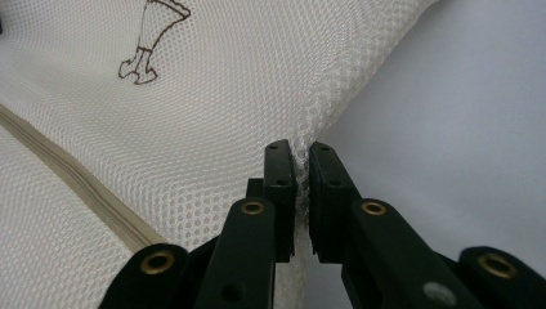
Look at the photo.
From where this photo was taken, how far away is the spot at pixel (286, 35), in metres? 0.167 m
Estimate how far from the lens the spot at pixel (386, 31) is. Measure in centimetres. 11.8 cm
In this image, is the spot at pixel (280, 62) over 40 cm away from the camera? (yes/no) no
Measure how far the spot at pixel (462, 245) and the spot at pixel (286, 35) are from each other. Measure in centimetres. 14.1 cm
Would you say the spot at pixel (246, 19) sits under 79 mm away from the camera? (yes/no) no
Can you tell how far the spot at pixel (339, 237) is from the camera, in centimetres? 7.7 cm
